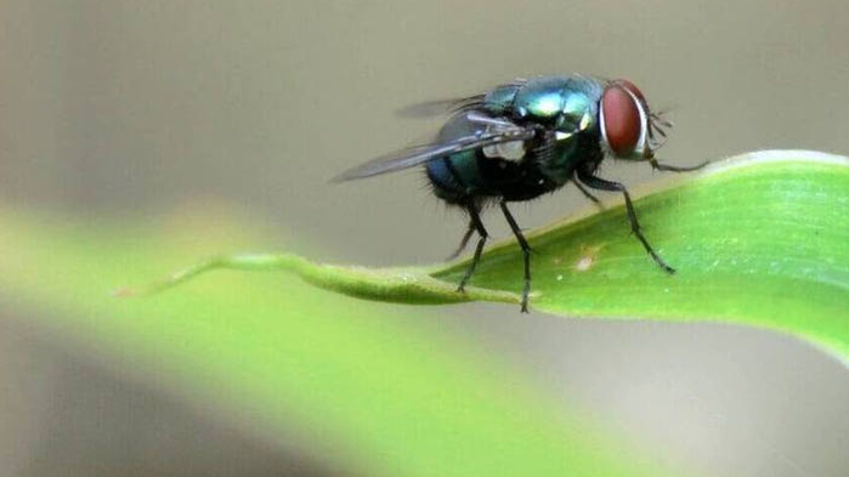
What's the camera depth reading for the fly at (531, 151)?
A: 4.3 centimetres B: 6.8 centimetres
A
What's the camera depth reading for pixel (816, 254)?
A: 3.1 centimetres B: 5.8 centimetres
A
What's the camera depth reading for pixel (187, 333)?
A: 9.6 centimetres B: 4.6 centimetres
B
What's the camera depth reading for pixel (159, 321)?
A: 4.6 centimetres B: 7.2 centimetres C: 17.6 centimetres D: 11.3 centimetres
A
